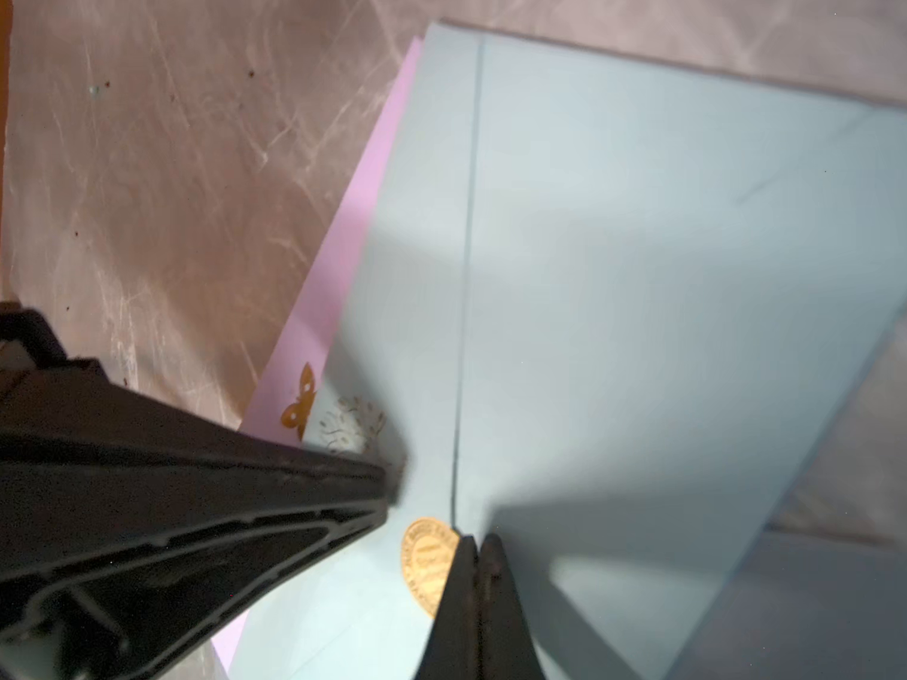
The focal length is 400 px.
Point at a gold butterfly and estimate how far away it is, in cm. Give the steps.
Position in the image: (301, 404)
Edge pixels: (290, 429), (310, 366)
Span in pixels = √((310 - 290)² + (429 - 366)²) = 66 px
Real span ≈ 2.3 cm
Distance = focal length × real span / span in pixels = 400 × 2.3 / 66 = 13.9 cm
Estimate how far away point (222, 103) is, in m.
0.171
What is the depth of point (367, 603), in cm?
12.3
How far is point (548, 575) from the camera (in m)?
0.093
